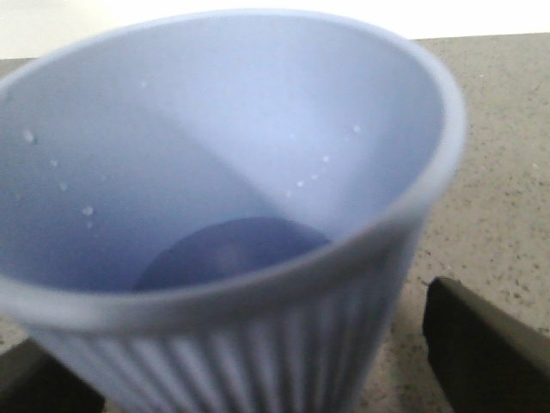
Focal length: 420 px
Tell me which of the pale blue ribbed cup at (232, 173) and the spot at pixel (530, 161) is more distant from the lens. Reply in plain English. I think the spot at pixel (530, 161).
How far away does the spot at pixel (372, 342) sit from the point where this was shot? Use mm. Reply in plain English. Around 85 mm.
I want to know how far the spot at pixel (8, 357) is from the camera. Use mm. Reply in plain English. It's about 72 mm away.
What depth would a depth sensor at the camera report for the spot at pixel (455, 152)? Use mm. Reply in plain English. Somewhere near 81 mm.
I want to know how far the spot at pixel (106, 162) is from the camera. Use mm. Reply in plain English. Its depth is about 98 mm.
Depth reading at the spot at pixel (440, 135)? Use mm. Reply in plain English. I'd say 77 mm.
